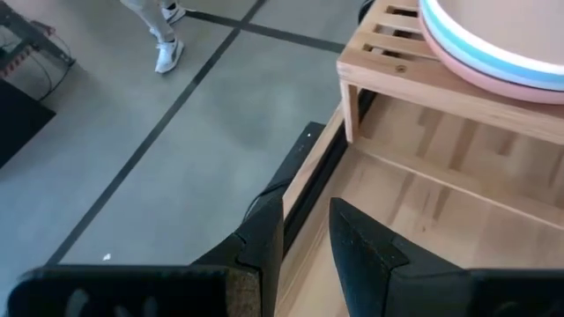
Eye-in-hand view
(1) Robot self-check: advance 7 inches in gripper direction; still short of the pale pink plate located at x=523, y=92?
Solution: No
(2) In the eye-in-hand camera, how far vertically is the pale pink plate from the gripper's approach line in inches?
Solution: You need 1.3 inches up.
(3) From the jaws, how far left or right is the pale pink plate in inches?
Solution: 5.9 inches right, approximately.
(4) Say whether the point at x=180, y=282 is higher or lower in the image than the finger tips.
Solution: In the image, the point at x=180, y=282 appears lower than the finger tips.
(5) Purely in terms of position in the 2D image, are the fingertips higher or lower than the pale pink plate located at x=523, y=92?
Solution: In the 2D image, the fingertips appear lower than the pale pink plate located at x=523, y=92.
